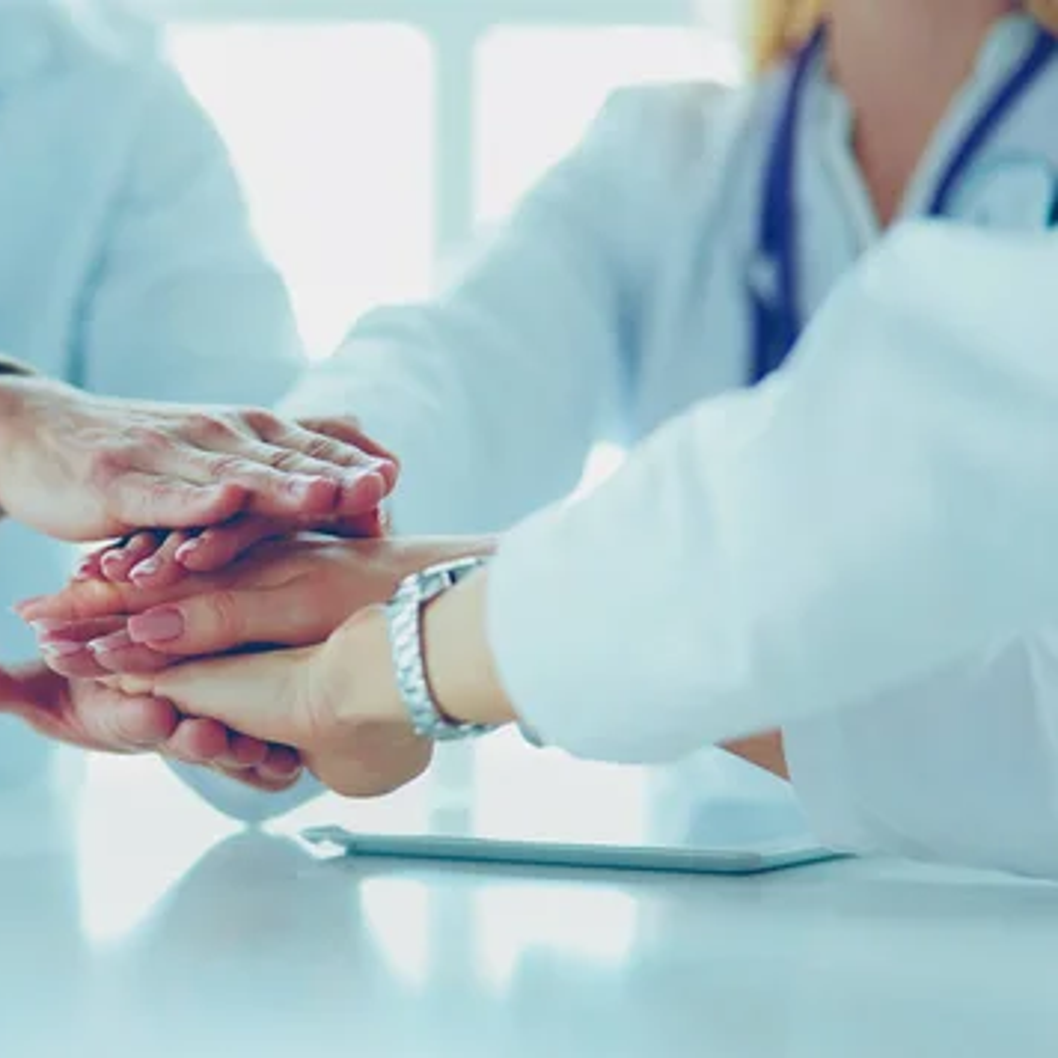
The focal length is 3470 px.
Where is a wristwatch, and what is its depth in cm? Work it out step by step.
Position in the image: (414, 649)
Edges: (423, 572), (429, 738)
Span in the image = √((429 − 423)² + (738 − 572)²) = 166 px
Actual span ≈ 6.0 cm
Distance = focal length × actual span / span in the image = 3470 × 6.0 / 166 = 125.4 cm
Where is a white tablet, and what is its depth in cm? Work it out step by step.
Position in the image: (569, 851)
Edges: (307, 839), (842, 857)
Span in the image = √((842 − 307)² + (857 − 839)²) = 535 px
Actual span ≈ 20.4 cm
Distance = focal length × actual span / span in the image = 3470 × 20.4 / 535 = 132.3 cm
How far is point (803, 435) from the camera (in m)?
1.05
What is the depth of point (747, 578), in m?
1.06
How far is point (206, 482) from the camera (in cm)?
144.0
